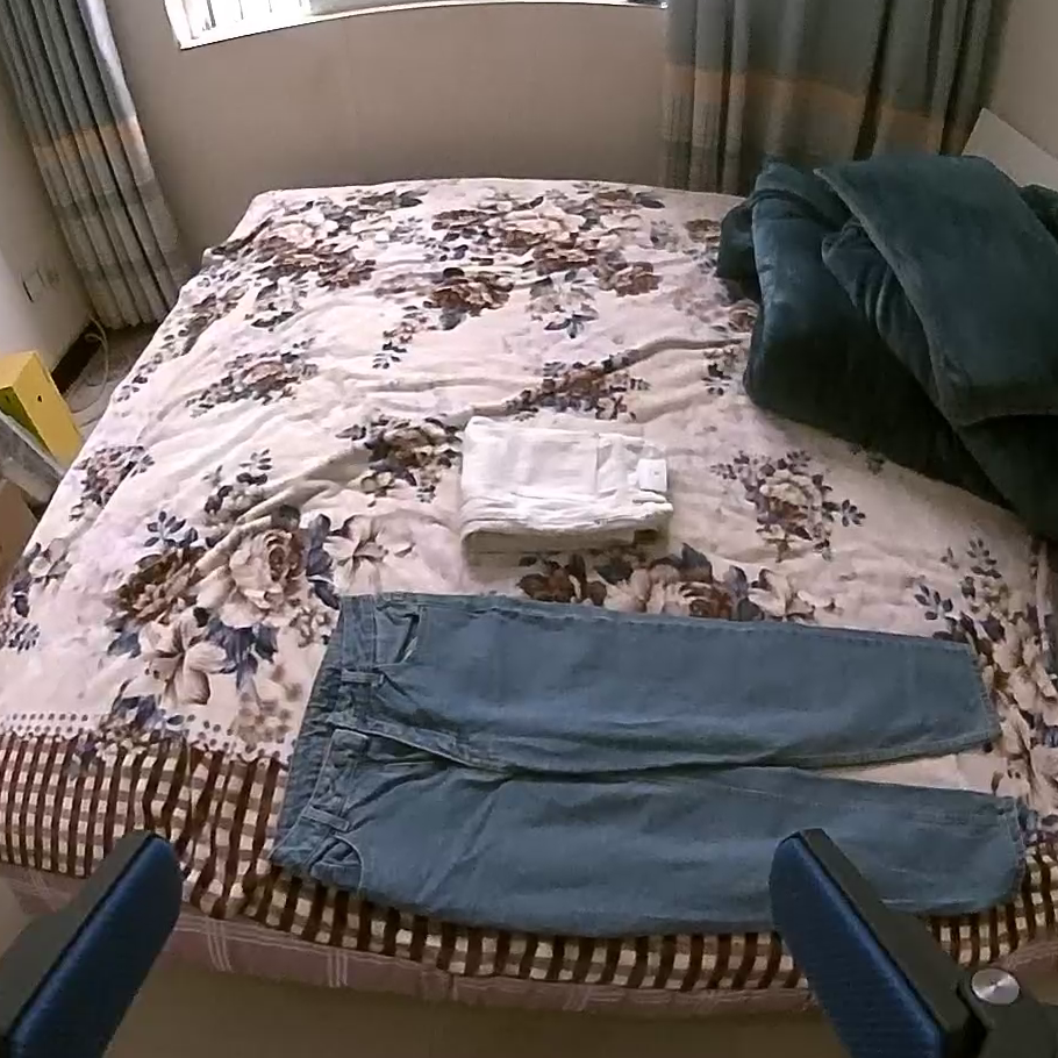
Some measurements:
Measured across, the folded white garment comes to 28.1 centimetres.
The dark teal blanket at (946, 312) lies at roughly 81.6 centimetres from the camera.
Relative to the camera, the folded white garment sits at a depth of 95.1 centimetres.
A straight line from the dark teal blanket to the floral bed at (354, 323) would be 103.0 centimetres long.
